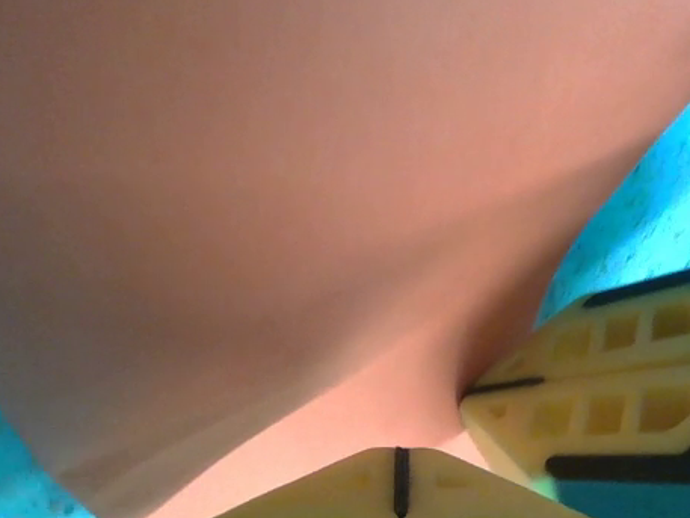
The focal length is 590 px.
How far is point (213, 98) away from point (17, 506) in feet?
0.204

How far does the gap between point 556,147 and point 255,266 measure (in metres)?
0.063

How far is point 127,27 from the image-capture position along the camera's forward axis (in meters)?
0.066

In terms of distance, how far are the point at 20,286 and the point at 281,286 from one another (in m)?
0.035

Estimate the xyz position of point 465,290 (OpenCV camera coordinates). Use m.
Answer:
(0.025, 0.007, 0.121)

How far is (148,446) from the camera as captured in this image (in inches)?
3.66

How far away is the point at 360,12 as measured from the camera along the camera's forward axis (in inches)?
3.06

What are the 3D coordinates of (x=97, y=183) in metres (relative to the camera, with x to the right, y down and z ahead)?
(-0.029, -0.009, 0.072)

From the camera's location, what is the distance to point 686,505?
9.0cm

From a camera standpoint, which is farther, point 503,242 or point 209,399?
point 503,242

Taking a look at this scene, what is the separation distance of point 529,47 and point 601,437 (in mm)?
71

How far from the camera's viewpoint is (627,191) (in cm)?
15.8

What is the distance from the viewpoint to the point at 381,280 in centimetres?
10.5

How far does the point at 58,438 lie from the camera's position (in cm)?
8.4

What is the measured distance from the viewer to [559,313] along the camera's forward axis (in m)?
0.142

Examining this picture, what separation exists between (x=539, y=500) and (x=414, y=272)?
0.048 m

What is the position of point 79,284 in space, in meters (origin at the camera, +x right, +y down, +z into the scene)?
(-0.033, 0.003, 0.076)

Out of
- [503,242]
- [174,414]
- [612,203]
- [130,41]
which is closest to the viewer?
[130,41]

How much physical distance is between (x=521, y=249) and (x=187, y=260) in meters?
0.073

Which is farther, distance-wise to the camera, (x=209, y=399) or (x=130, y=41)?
(x=209, y=399)

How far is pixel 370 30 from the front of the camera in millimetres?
80

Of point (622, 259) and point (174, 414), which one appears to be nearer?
point (174, 414)

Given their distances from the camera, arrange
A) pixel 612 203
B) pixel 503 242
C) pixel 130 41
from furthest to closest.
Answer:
pixel 612 203 > pixel 503 242 > pixel 130 41
